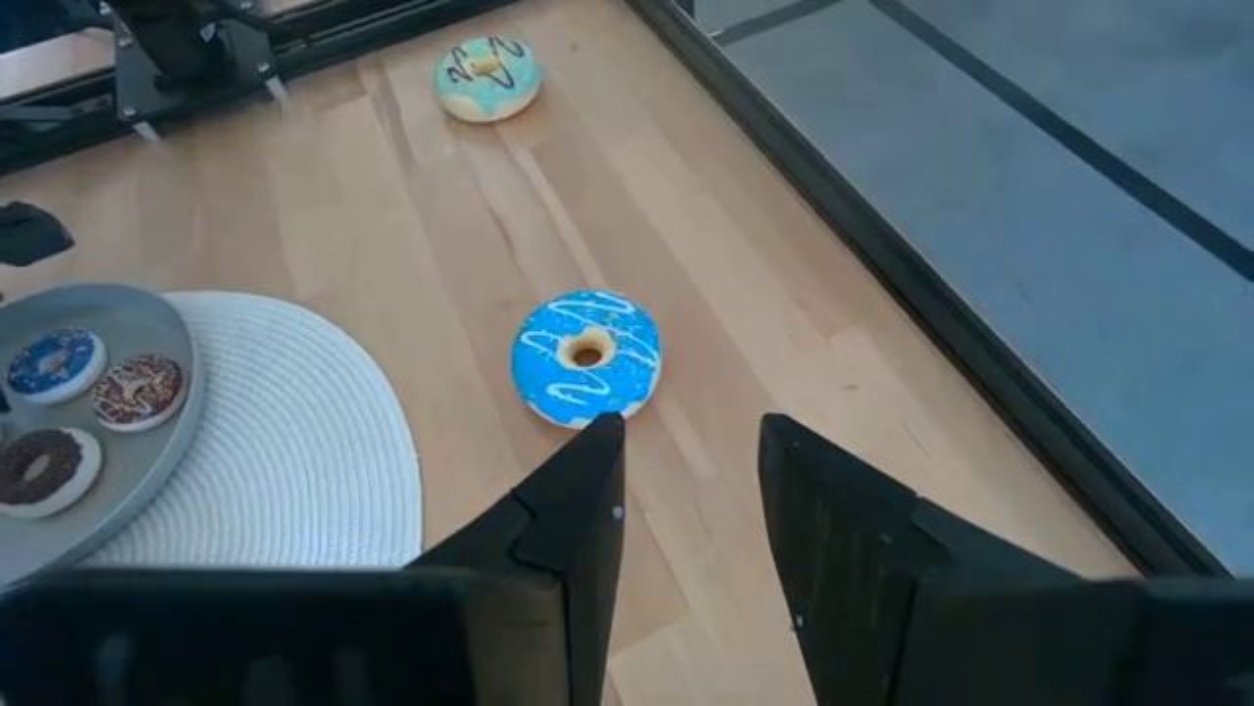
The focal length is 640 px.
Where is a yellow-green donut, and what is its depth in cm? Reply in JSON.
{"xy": [490, 79], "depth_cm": 48.2}
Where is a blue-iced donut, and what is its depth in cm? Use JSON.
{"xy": [586, 357], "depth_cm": 36.2}
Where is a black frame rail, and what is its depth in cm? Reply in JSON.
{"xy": [823, 177], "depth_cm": 42.4}
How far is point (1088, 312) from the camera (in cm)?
133.1
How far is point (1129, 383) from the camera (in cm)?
124.9
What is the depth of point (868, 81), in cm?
174.6
